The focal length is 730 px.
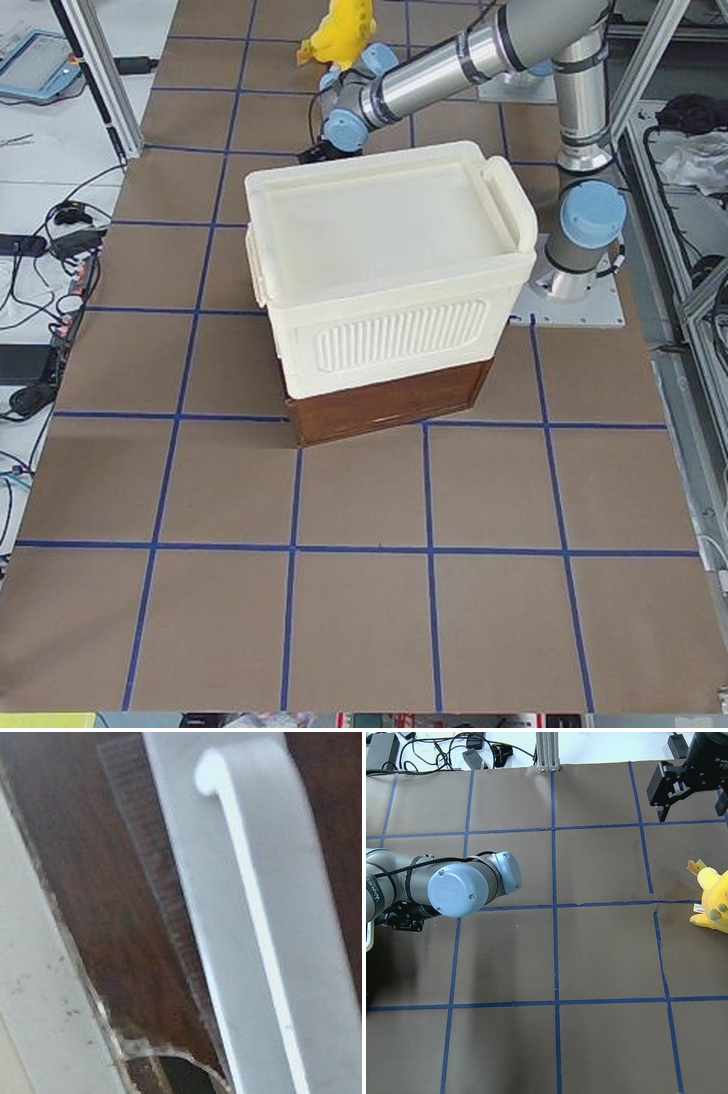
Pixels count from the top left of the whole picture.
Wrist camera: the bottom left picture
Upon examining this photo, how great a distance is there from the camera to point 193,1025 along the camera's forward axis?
0.812 ft

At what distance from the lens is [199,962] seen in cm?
24.8

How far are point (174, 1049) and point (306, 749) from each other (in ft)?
0.37

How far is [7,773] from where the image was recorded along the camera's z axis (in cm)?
25.1

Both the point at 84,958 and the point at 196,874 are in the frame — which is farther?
the point at 84,958

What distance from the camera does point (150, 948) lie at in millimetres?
248

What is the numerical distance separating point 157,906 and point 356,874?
2.80 inches

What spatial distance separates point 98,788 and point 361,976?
11.0 centimetres

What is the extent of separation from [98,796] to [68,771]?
0.01 meters

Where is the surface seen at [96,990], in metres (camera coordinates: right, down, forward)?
(-0.027, 0.026, 0.247)

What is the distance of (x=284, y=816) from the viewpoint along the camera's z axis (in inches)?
5.19

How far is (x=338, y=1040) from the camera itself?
13.0cm

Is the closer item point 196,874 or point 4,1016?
point 196,874

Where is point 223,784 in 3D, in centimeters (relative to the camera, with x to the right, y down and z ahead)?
(0.8, -2.4, 13.7)

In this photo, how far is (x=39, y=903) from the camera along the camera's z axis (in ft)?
0.83

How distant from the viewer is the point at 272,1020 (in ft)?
0.51

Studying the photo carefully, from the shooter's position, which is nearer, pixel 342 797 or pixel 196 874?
pixel 196 874
